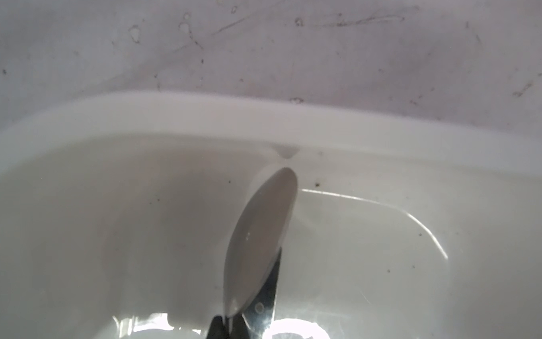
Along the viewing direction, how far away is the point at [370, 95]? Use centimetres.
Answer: 11.1
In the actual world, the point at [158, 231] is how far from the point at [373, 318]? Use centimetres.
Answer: 9.3
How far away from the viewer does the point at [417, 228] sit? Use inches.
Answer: 4.5
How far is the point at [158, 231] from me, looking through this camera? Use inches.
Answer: 4.0
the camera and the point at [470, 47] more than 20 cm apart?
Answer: No.
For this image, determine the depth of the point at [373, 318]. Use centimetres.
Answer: 11.6
